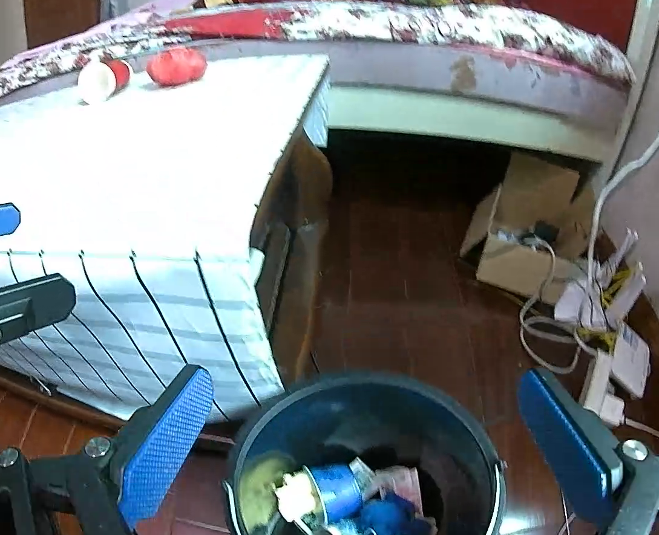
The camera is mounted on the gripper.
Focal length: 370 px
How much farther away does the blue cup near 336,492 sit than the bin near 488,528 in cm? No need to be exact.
15 cm
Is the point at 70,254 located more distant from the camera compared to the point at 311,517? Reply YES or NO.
NO
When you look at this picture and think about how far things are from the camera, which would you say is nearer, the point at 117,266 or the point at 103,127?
the point at 117,266
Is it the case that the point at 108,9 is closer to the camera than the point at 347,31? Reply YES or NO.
NO
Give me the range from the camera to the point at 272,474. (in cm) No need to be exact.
38 cm
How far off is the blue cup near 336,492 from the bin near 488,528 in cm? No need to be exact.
19 cm
